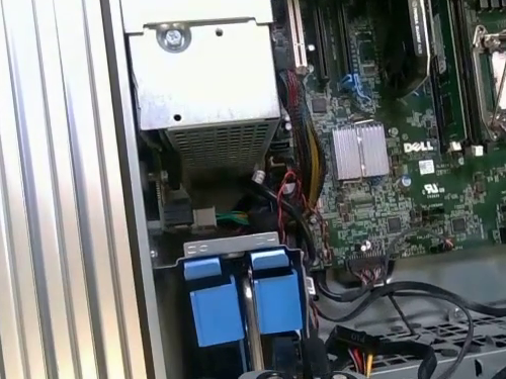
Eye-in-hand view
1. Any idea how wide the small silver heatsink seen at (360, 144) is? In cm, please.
About 4.4 centimeters across.
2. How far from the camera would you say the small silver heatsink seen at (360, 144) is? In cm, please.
Approximately 32.9 centimeters.
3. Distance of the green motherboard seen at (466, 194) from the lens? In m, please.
Somewhere near 0.347 meters.
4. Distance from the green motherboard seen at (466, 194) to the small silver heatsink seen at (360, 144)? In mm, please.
Estimated: 106 millimeters.
